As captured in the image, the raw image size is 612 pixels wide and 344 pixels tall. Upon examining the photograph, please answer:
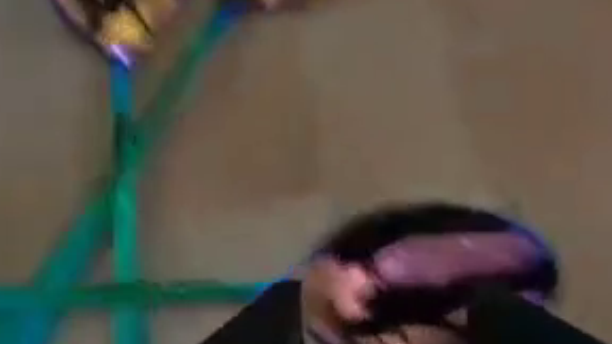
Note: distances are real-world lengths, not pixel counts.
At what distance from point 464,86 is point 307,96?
4.6 cm

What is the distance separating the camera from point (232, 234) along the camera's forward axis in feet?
0.612

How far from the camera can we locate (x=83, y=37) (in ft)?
0.661

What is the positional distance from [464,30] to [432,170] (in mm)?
46

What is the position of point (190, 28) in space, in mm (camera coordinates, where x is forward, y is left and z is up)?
(207, 34, 42)

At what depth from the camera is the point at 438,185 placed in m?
0.192

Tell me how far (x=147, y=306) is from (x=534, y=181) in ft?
0.365

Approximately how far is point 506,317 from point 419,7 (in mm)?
141

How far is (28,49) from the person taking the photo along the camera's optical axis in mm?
203

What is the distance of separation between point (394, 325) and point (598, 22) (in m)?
0.119

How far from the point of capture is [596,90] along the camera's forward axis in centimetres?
20.3

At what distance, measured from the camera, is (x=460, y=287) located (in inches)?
6.28

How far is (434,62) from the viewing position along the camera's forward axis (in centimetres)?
20.5

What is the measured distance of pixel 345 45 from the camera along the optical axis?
0.206m

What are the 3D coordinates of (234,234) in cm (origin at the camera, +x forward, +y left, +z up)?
(18.6, 1.9, -1.7)

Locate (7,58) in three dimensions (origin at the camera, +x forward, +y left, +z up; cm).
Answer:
(20.2, 8.7, 3.3)

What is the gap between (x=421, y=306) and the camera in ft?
0.520

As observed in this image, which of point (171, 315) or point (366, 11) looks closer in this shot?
point (171, 315)

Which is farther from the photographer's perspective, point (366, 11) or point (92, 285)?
point (366, 11)
